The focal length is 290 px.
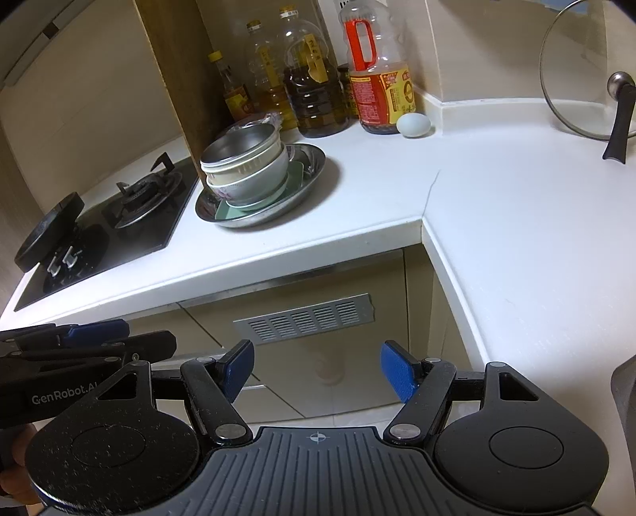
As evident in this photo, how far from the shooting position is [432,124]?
18.60 inches

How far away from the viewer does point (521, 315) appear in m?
0.215

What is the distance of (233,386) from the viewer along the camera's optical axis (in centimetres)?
10.1

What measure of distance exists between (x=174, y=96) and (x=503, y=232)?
546 mm

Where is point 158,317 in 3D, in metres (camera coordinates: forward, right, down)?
(0.458, -0.273, 0.074)

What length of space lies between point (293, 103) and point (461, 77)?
32.6 centimetres

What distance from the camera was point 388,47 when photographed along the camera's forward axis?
1.290 feet

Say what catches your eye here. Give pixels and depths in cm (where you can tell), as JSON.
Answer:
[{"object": "steel bowl", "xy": [239, 149]}, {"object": "wide steel plate", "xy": [310, 171], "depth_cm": 42.1}, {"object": "white floral bowl", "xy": [223, 193], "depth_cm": 37.6}, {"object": "green square plate", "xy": [227, 212]}]

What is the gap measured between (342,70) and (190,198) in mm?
410

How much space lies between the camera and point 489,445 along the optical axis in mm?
48

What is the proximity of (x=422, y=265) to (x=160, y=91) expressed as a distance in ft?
2.794

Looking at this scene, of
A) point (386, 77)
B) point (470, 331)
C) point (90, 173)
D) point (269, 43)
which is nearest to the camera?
point (470, 331)

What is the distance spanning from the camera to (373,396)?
81.8 cm

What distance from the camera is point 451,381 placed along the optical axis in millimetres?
78

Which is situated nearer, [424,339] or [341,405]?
[424,339]

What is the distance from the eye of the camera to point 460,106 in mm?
407

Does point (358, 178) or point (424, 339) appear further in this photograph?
point (424, 339)

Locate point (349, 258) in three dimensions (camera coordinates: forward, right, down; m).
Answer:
(0.363, 0.039, -0.020)
